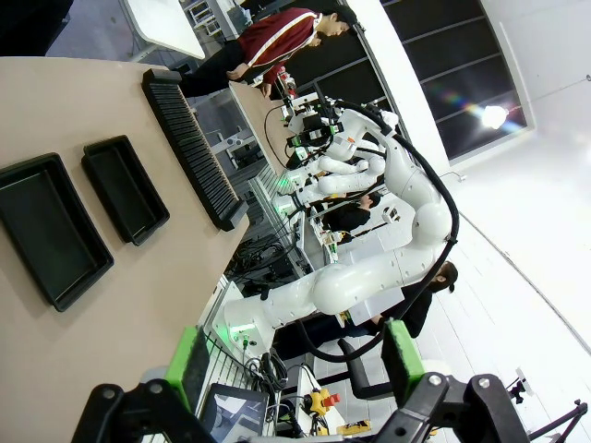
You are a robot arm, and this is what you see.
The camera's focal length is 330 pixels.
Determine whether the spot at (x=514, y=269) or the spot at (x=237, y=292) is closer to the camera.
The spot at (x=237, y=292).
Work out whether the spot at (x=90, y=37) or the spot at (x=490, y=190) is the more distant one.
The spot at (x=490, y=190).
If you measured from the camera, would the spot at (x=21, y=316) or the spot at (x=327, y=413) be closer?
The spot at (x=21, y=316).
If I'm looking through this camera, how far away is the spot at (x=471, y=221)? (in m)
3.15 m.
